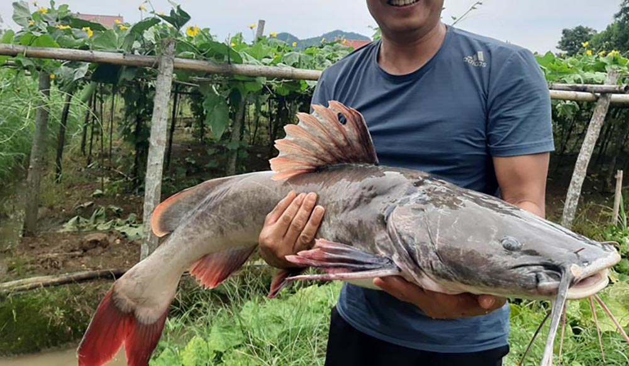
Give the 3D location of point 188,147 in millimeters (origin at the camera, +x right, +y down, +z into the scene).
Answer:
(-1995, -562, 7863)

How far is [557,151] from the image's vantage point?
872 cm

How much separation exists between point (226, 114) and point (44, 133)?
168 cm

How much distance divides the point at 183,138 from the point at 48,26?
4.37m

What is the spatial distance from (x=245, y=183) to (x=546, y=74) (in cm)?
518

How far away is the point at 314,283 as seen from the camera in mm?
4215

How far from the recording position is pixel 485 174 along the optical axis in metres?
1.35

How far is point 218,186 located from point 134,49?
262cm

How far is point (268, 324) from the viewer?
327 cm

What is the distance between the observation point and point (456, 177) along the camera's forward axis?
134cm

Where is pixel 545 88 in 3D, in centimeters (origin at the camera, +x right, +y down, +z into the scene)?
(58, -24, 125)

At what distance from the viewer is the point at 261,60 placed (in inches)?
195

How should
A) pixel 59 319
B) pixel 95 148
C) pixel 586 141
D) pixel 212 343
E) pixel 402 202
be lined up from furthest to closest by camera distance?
pixel 95 148
pixel 586 141
pixel 59 319
pixel 212 343
pixel 402 202

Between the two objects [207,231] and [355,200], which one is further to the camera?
[207,231]

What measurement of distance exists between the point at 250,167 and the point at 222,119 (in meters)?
3.17

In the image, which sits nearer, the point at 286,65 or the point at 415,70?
the point at 415,70

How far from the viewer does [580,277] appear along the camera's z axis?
0.82m

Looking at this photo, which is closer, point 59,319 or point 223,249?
point 223,249

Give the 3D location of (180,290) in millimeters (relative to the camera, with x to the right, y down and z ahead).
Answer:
(-1077, 869, 4004)

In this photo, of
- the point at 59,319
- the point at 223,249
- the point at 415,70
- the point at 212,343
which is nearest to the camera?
the point at 415,70

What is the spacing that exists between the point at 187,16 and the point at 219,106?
901mm

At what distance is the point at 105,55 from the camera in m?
3.63

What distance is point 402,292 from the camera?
1.11 m
